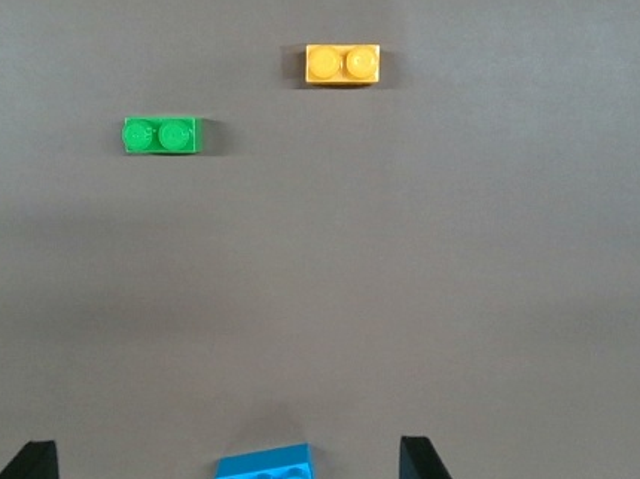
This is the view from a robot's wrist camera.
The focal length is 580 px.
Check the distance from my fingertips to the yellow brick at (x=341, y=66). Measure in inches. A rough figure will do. about 15 inches
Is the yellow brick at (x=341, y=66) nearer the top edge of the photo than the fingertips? yes
